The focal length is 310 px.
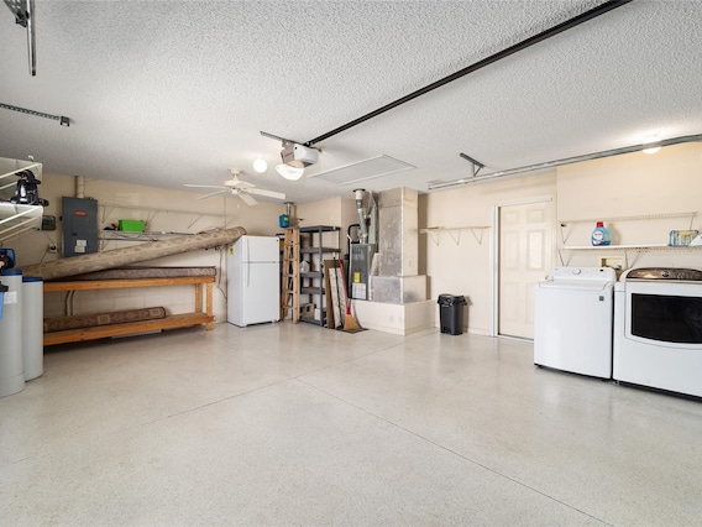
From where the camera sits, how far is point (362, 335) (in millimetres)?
5351

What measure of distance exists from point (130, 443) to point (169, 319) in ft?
11.6

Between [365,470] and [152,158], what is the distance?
14.1 feet

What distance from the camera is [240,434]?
2305 mm

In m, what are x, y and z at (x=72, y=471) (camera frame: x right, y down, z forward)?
(-1.65, 1.24, 1.95)

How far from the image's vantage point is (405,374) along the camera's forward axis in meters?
3.47

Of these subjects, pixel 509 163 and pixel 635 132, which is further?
pixel 509 163

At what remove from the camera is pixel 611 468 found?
184cm

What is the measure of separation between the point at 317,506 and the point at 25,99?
359cm

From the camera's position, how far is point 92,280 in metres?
4.82

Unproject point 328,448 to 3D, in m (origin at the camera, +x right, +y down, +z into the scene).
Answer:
(-0.15, 1.24, 2.11)

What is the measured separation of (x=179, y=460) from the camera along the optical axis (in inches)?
79.6

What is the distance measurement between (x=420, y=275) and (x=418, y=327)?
40.7 inches

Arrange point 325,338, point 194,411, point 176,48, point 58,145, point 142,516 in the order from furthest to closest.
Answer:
point 325,338
point 58,145
point 194,411
point 176,48
point 142,516

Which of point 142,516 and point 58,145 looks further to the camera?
point 58,145

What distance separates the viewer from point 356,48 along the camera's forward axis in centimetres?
189

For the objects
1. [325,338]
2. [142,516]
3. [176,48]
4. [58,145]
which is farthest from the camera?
[325,338]

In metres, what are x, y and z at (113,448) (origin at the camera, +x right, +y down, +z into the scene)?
(-1.58, 1.23, 2.18)

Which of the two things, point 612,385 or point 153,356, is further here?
point 153,356

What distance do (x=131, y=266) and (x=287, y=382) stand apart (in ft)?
13.3

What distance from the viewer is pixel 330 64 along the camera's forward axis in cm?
205

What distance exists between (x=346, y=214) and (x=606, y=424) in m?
5.48

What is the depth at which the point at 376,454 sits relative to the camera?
2029mm
